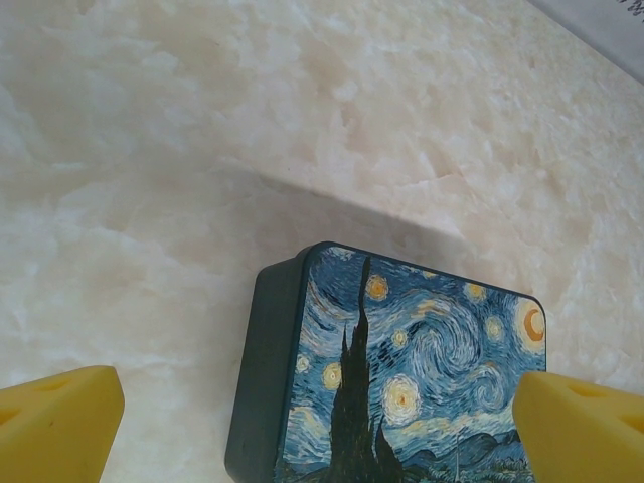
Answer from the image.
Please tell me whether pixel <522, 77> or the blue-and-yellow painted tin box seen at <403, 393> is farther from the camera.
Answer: Pixel <522, 77>.
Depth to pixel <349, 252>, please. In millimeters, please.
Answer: 189 millimeters.
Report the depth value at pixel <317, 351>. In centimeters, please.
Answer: 17.3 centimeters.
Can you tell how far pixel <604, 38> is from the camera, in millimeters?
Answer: 532 millimeters.
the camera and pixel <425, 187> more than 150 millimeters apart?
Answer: Yep.
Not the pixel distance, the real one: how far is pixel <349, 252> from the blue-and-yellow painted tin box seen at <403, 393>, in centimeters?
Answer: 7.3 centimeters.
